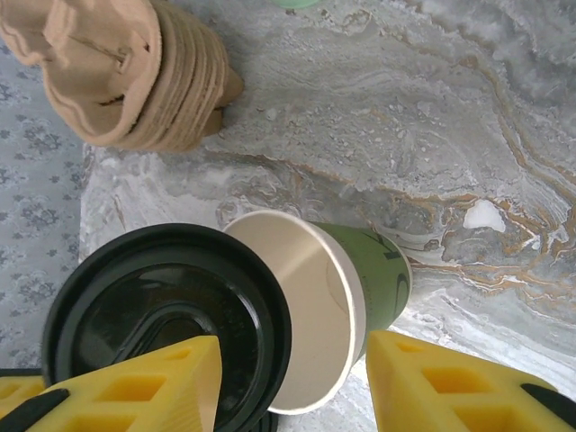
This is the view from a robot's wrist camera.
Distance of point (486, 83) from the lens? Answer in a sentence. The depth of point (486, 83) is 20.0 centimetres.
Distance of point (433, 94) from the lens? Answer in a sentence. The depth of point (433, 94) is 21.7 centimetres.
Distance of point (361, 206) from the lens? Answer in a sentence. The depth of point (361, 206) is 24.6 centimetres.
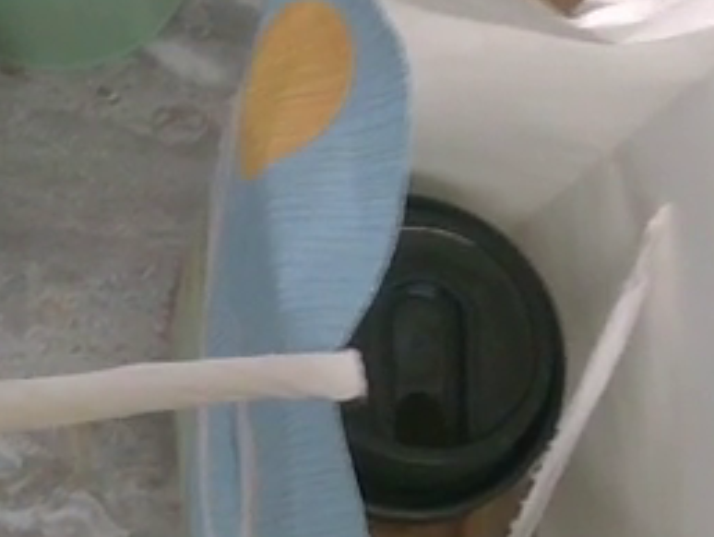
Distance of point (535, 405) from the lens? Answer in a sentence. The depth of point (535, 405) is 28.1 centimetres.
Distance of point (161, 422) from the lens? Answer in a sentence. The depth of point (161, 422) is 38.6 centimetres.
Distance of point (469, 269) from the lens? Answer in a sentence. The depth of point (469, 269) is 28.9 centimetres.
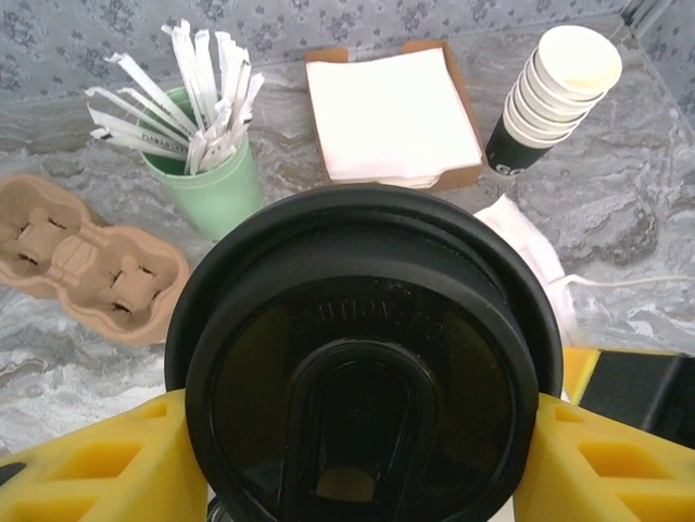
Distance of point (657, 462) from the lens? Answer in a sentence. The depth of point (657, 462) is 6.6 centimetres.
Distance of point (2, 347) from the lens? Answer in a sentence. The depth of point (2, 347) is 48.0 centimetres.
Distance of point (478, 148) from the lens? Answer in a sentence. The depth of point (478, 148) is 55.9 centimetres.
